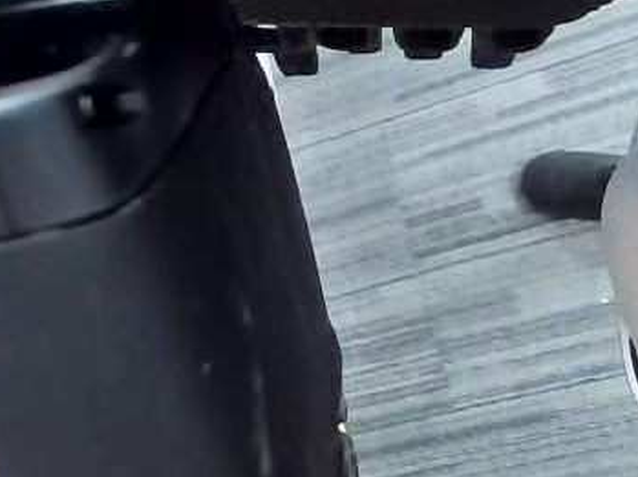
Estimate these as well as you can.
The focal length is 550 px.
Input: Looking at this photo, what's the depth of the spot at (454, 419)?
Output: 22.8 inches
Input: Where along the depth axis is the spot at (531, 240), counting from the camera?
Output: 21.9 inches
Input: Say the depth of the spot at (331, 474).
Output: 3.3 inches
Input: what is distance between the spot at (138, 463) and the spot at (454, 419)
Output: 22.3 inches
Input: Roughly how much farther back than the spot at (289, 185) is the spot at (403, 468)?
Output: 20.3 inches
